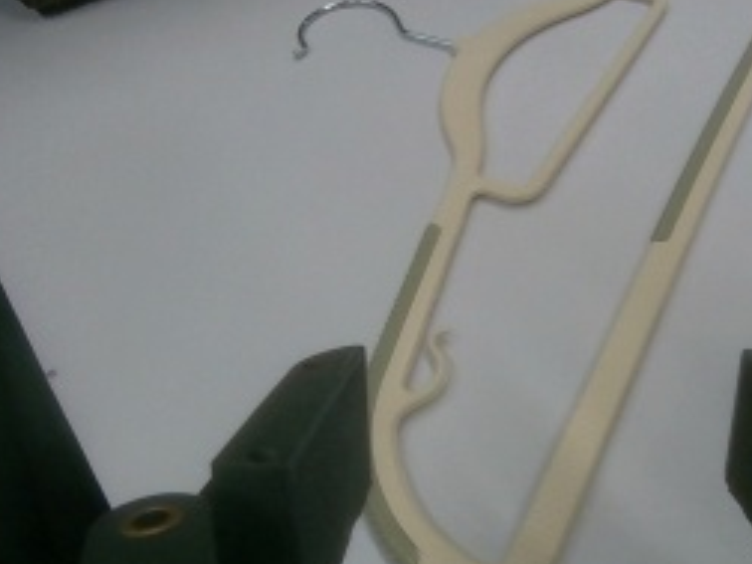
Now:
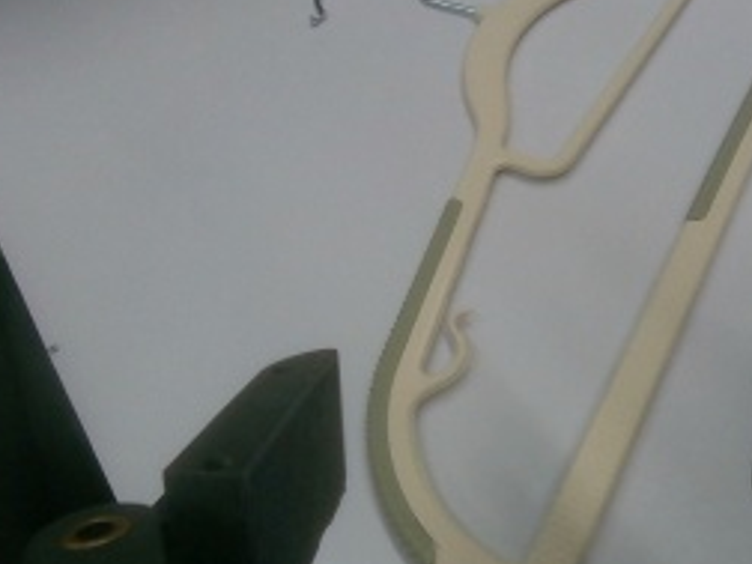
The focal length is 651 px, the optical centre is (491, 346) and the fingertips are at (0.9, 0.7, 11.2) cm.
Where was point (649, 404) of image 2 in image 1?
[619, 412]
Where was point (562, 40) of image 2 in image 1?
[535, 70]
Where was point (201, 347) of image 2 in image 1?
[194, 369]
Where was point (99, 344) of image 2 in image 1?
[96, 368]
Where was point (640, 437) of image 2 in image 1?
[610, 443]
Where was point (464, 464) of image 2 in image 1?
[444, 474]
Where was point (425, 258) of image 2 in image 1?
[405, 280]
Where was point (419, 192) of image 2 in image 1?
[399, 215]
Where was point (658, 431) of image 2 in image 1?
[627, 437]
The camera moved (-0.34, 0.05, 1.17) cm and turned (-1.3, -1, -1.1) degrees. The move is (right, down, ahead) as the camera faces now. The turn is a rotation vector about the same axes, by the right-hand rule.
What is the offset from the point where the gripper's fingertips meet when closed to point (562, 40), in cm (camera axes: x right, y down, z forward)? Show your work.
Same point in image 1: (535, 70)
Lens distortion: small, but the point shifts too little to triangulate reliably
Estimated depth ≈ 26.7 cm
Right of the camera = (x − centre x) × depth ÷ focal length = (562 − 491) × 26.7 ÷ 651 = 2.9 cm
Down from the camera = (y − centre y) × depth ÷ focal length = (40 − 346) × 26.7 ÷ 651 = -12.6 cm
Offset = (right, down, depth) − fingertips = (2.9, -12.6, 26.7) − (0.9, 0.7, 11.2) = (2.0, -13.3, 15.5) cm
Between the fingers? no
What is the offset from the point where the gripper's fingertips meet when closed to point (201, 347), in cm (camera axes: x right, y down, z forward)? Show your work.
Same point in image 1: (194, 369)
Lens distortion: small
Without the rotation = (194, 369) rotated by (1.3, 1, 1.1) degrees = (208, 349)
Parallax in x = 208 − 201 = 7 px, too small to triangulate
Estimated depth ≈ 19.5 cm
Right of the camera = (x − centre x) × depth ÷ focal length = (201 − 491) × 19.5 ÷ 651 = -8.7 cm
Down from the camera = (y − centre y) × depth ÷ focal length = (347 − 346) × 19.5 ÷ 651 = 0.0 cm
Offset = (right, down, depth) − fingertips = (-8.7, 0.0, 19.5) − (0.9, 0.7, 11.2) = (-9.6, -0.7, 8.3) cm
Between the fingers? no
